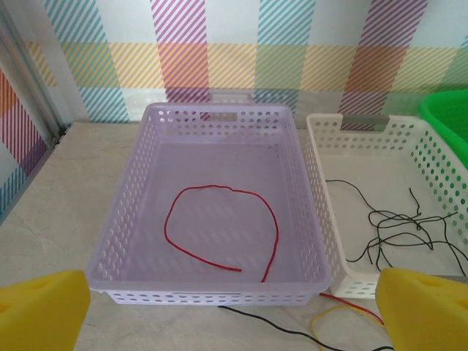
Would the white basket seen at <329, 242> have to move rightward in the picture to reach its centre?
no
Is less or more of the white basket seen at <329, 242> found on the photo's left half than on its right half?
less
